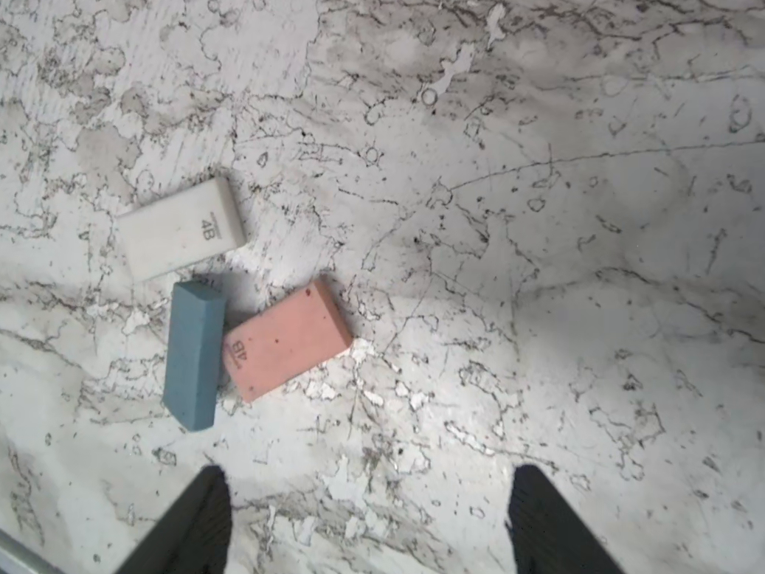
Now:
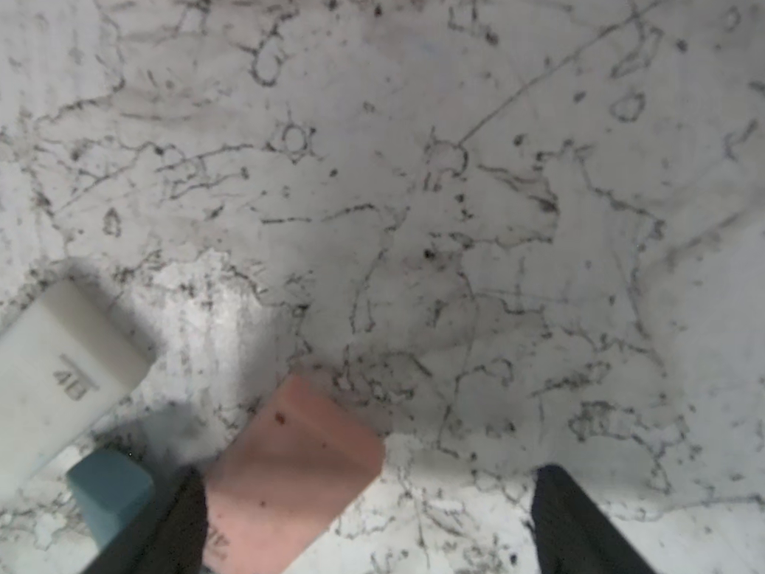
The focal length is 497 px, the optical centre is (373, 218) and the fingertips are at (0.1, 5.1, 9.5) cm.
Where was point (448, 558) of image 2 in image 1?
[362, 436]
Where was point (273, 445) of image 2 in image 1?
[296, 308]
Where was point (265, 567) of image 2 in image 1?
[259, 384]
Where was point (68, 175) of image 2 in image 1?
[252, 127]
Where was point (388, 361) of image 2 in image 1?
[373, 292]
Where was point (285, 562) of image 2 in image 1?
[271, 385]
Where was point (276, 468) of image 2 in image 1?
[293, 322]
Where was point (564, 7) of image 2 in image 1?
[519, 144]
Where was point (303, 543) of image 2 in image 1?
[287, 376]
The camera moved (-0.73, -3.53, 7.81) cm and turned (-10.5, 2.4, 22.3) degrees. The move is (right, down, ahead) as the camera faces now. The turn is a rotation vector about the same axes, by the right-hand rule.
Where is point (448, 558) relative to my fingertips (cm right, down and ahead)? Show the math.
In image 1: (362, 436)
Lens distortion: small
With the camera's turn undone = (362, 436) rotated by (10.5, -2.4, -22.3) degrees = (405, 329)
Disparity in y = 329 - 558 = -229 px
Pixels from centre = 329 - 218 = 111 px
Depth = (focal length * move down - pixels from centre * move ahead) / disparity = (497 * (-3.53) - 111 * 7.81) / (-229) = (-1754.41 - 866.91) / (-229) = -2621.32 / (-229) = 11.4 cm
Right of the camera ~ 1.7 cm
Down from the camera ~ 7.3 cm
Offset = (right, down, depth) - fingertips = (1.7, 7.3, 11.4) - (0.1, 5.1, 9.5) = (1.6, 2.2, 1.9) cm
Between the fingers? no
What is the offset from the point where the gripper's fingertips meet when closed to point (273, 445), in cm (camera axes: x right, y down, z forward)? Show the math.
In image 1: (296, 308)
Lens distortion: small
With the camera's turn undone = (296, 308) rotated by (10.5, -2.4, -22.3) degrees = (299, 244)
Disparity in y = 244 - 445 = -201 px
Pixels from centre = 244 - 218 = 26 px
Depth = (focal length * move down - pixels from centre * move ahead) / disparity = (497 * (-3.53) - 26 * 7.81) / (-201) = (-1754.41 - 203.06) / (-201) = -1957.47 / (-201) = 9.7 cm
Right of the camera ~ -2.0 cm
Down from the camera ~ 4.1 cm
Offset = (right, down, depth) - fingertips = (-2.0, 4.1, 9.7) - (0.1, 5.1, 9.5) = (-2.1, -1.0, 0.2) cm
Between the fingers? maybe
